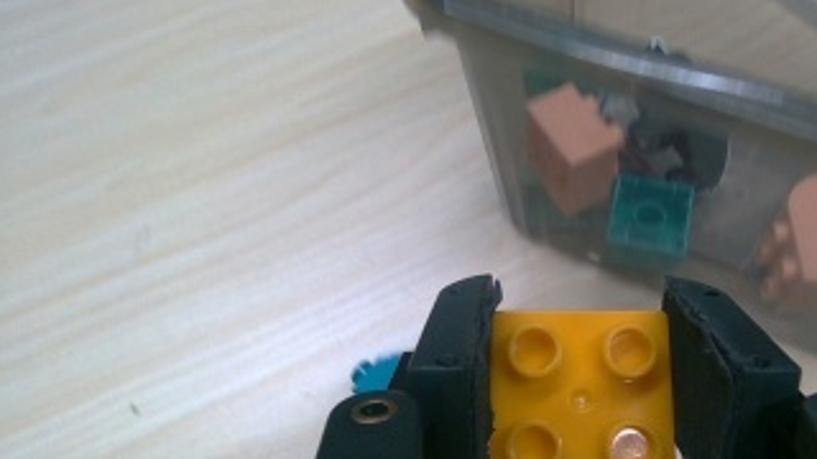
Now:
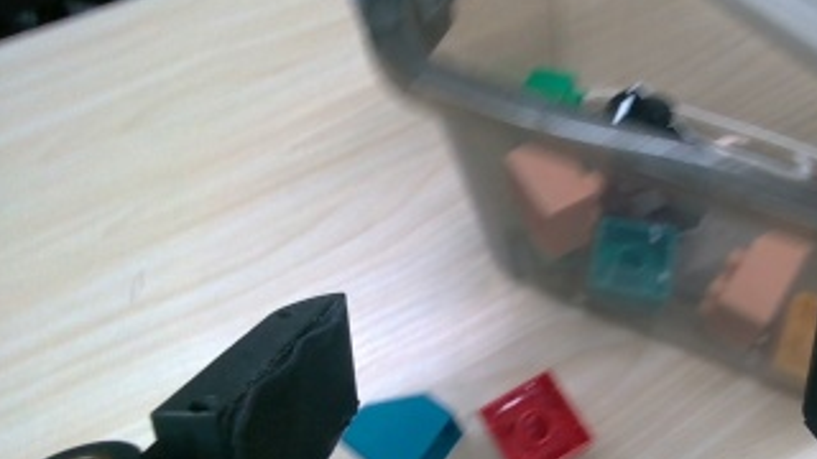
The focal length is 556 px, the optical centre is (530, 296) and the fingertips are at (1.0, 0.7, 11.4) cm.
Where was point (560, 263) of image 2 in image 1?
[578, 220]
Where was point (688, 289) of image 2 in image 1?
[701, 249]
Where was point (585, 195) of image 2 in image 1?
[609, 143]
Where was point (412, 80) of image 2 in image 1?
[442, 5]
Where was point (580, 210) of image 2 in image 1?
[604, 160]
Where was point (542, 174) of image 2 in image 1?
[566, 121]
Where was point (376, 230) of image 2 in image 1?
[388, 188]
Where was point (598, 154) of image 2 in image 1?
[637, 81]
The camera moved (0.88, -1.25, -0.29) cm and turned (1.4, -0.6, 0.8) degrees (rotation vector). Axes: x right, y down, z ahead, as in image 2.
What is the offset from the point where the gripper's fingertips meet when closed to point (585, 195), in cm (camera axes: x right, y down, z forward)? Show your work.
Same point in image 1: (609, 143)
Lens distortion: small
Without the rotation = (609, 143) rotated by (-1.4, 0.6, -0.8) degrees = (612, 156)
Shift in y = 156 - 195 = -39 px
Pixels from centre = 156 - 296 = -140 px
Depth = (focal length * move down - pixels from centre * move ahead) / shift = (556 * (-1.25) - (-140) * (-0.29)) / (-39) = (-695 - 40.6) / (-39) = -735.6 / (-39) = 18.9 cm
Right of the camera = (x - centre x) * depth / focal length = (585 - 530) * 18.9 / 556 = 1.9 cm
Down from the camera = (y - centre y) * depth / focal length = (195 - 296) * 18.9 / 556 = -3.4 cm
Offset = (right, down, depth) - fingertips = (1.9, -3.4, 18.9) - (1.0, 0.7, 11.4) = (0.9, -4.1, 7.5) cm
Is that point where the fingertips would close? no
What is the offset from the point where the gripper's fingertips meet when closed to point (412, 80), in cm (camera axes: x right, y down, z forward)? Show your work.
Same point in image 1: (442, 5)
Lens distortion: small
Without the rotation = (442, 5) rotated by (-1.4, 0.6, -0.8) degrees = (445, 24)
Shift in y = 24 - 80 = -56 px
Pixels from centre = 24 - 296 = -272 px
Depth = (focal length * move down - pixels from centre * move ahead) / shift = (556 * (-1.25) - (-272) * (-0.29)) / (-56) = (-695 - 78.88) / (-56) = -773.88 / (-56) = 13.8 cm
Right of the camera = (x - centre x) * depth / focal length = (412 - 530) * 13.8 / 556 = -2.9 cm
Down from the camera = (y - centre y) * depth / focal length = (80 - 296) * 13.8 / 556 = -5.4 cm
Offset = (right, down, depth) - fingertips = (-2.9, -5.4, 13.8) - (1.0, 0.7, 11.4) = (-3.9, -6.1, 2.4) cm
Is that point where the fingertips would close? no
